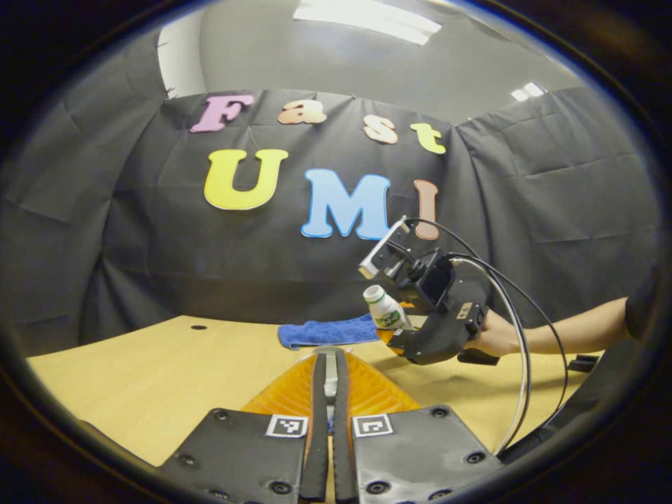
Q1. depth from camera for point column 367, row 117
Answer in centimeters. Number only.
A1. 104.2

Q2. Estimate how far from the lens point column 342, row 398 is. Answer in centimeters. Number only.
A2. 6.5

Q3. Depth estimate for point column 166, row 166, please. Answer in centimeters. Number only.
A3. 74.6

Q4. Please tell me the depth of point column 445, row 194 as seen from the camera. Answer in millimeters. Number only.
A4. 1038

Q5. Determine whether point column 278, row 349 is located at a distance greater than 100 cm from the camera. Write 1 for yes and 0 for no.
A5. 0

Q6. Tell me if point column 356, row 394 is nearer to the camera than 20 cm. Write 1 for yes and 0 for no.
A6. 1

